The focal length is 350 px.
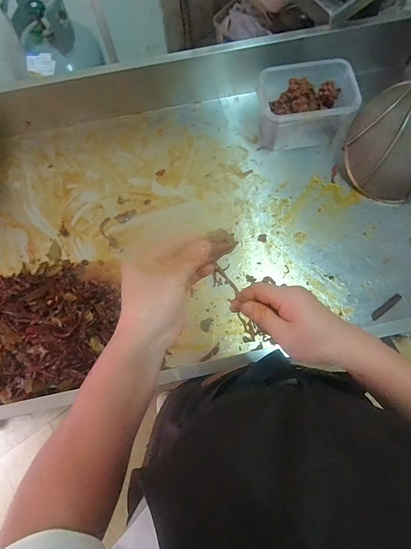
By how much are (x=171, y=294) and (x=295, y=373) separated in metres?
0.199

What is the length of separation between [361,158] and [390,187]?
0.104m

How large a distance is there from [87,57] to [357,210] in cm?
97.3

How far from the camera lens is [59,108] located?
938 mm

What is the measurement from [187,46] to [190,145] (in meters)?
0.782

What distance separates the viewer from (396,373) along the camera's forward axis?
1.076 ft

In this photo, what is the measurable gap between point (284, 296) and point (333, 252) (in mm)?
567

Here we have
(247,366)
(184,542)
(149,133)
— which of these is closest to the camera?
(184,542)

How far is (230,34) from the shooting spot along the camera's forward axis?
136.5 centimetres

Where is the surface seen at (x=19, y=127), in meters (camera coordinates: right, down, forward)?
(-0.486, -0.383, 0.934)

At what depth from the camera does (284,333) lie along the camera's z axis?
1.140 ft

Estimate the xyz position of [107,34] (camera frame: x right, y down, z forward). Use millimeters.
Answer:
(-374, -913, 1372)

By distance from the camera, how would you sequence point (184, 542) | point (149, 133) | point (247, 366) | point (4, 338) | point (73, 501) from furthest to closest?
point (149, 133) → point (4, 338) → point (247, 366) → point (73, 501) → point (184, 542)

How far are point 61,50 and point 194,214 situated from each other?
2.330 feet

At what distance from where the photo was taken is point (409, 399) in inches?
12.41

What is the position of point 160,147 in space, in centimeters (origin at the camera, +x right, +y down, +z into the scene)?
(-12.0, -34.2, 95.4)

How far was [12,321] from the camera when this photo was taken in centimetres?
73.5

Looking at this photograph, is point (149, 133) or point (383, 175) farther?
point (149, 133)

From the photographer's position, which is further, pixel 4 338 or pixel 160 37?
pixel 160 37

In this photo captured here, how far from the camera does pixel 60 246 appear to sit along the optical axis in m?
0.883

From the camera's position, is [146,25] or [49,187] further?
[146,25]

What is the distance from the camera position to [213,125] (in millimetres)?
984

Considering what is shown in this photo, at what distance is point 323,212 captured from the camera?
2.924ft
